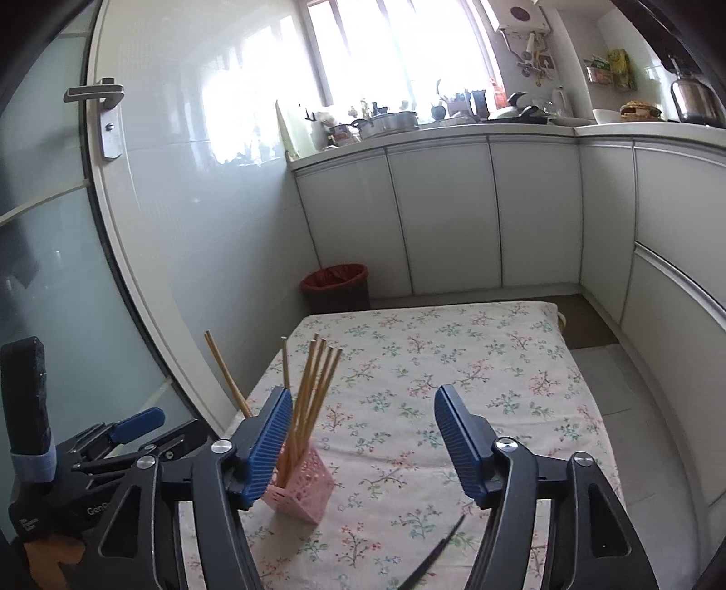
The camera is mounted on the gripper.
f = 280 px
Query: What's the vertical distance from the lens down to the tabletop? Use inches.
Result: 13.1 inches
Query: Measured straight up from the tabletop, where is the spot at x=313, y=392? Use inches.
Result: 6.1 inches
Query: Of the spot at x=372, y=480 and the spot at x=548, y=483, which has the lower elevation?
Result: the spot at x=372, y=480
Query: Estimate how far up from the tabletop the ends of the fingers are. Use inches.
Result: 9.3 inches
